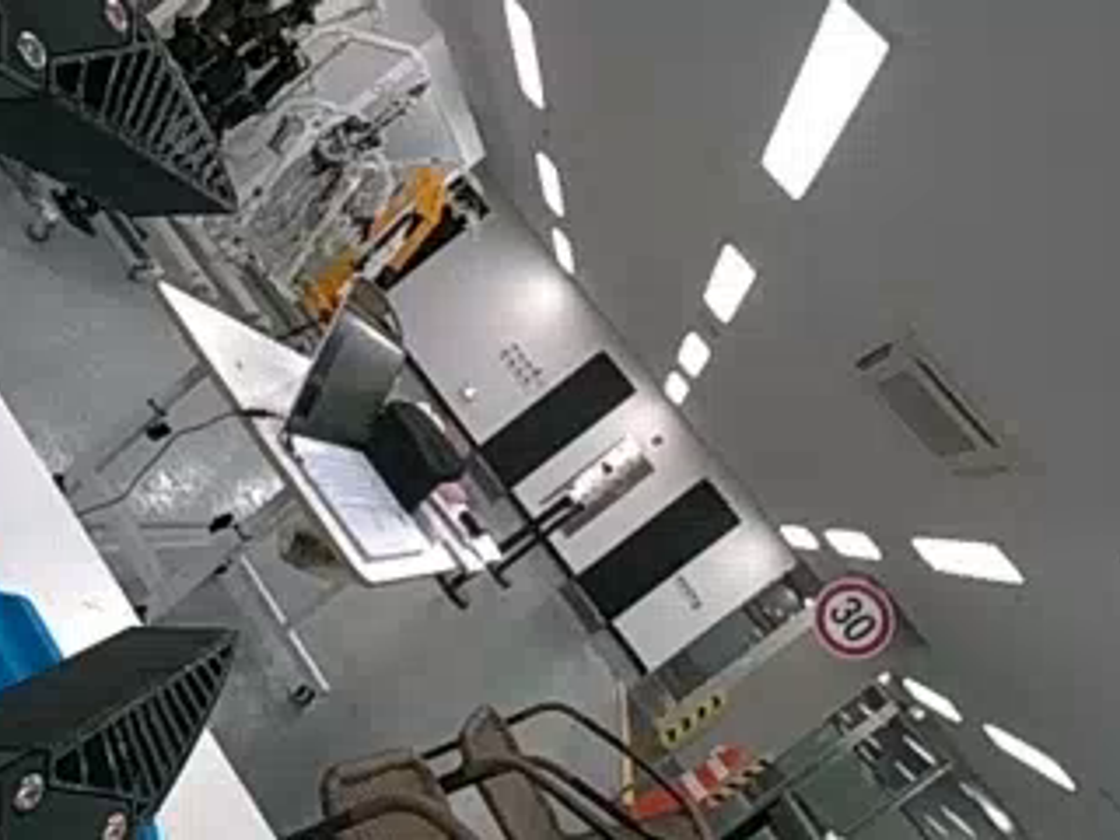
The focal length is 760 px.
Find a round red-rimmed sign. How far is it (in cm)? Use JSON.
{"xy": [852, 617], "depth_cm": 452.8}
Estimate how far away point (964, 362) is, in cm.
348.1
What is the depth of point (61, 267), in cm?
288.1
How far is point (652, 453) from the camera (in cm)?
1023.0
